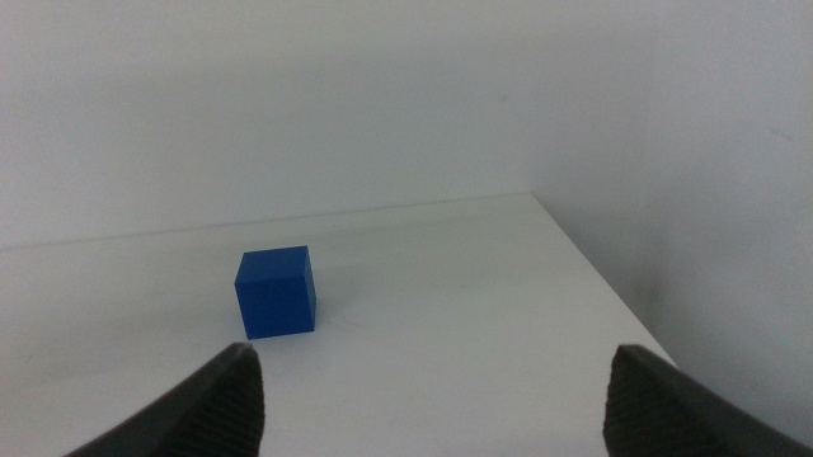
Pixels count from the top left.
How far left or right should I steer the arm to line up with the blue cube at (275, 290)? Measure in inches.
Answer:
Just about 4.1 in left.
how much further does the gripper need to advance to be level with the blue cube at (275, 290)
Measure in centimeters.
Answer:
Close to 28.8 cm.
